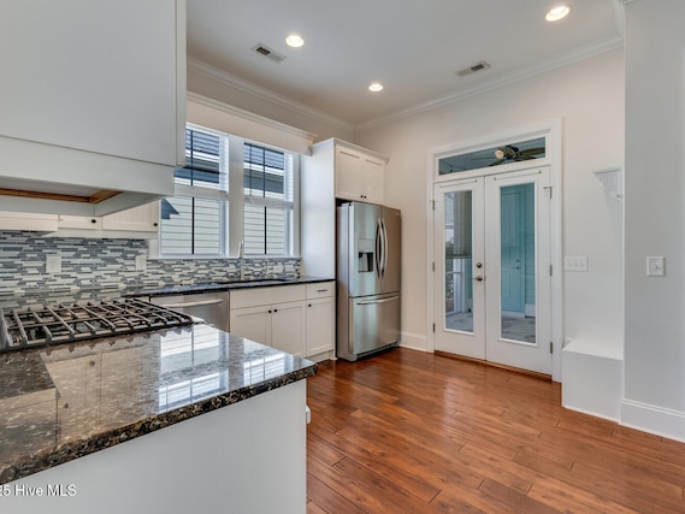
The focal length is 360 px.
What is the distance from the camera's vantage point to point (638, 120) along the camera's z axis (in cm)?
228

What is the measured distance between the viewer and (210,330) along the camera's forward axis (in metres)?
1.35

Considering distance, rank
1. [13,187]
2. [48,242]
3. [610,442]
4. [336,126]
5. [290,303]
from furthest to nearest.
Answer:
[336,126] → [290,303] → [48,242] → [610,442] → [13,187]

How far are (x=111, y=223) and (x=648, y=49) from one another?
381cm

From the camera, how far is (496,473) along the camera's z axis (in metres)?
1.84

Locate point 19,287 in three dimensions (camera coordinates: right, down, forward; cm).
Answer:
(-219, 21, 247)

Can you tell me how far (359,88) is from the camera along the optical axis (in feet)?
12.4

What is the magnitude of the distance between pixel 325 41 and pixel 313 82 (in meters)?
0.72

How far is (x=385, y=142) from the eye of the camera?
15.0 feet

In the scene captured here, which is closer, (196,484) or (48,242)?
(196,484)

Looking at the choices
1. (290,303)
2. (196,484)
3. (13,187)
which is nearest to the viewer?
(196,484)

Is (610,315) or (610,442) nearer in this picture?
(610,442)

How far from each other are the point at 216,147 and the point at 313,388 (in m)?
2.51

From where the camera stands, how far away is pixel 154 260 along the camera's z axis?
3.12m

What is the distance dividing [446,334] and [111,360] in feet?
11.7

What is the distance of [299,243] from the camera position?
4.27 m

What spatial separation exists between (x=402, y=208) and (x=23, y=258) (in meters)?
3.56

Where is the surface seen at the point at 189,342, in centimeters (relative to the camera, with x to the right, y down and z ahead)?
(-50, 28, 117)

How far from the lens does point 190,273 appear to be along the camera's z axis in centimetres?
334

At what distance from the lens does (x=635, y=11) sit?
2.29 metres

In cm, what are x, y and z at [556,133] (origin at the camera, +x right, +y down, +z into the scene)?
(197, -113, 321)

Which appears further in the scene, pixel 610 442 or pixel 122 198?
pixel 610 442

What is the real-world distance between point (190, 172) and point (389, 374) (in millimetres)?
2700
